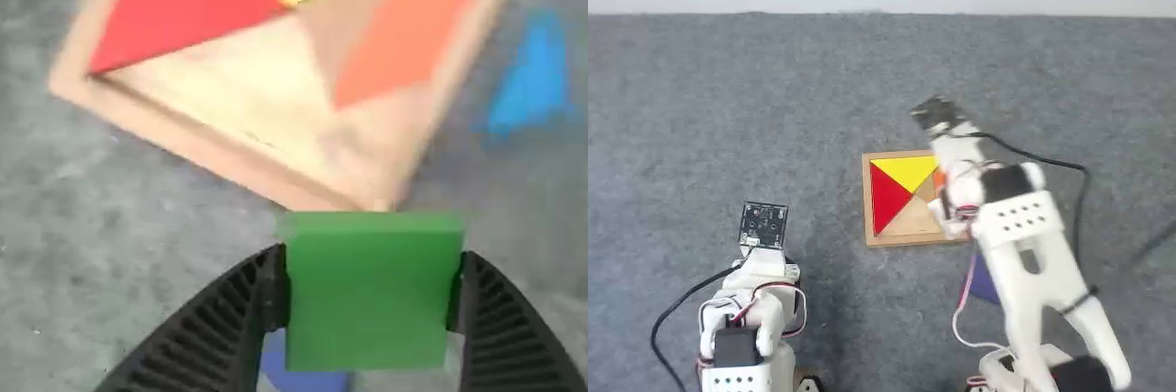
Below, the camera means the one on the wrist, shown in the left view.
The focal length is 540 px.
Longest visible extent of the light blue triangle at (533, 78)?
3.7 centimetres.
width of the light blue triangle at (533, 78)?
2.4 centimetres.
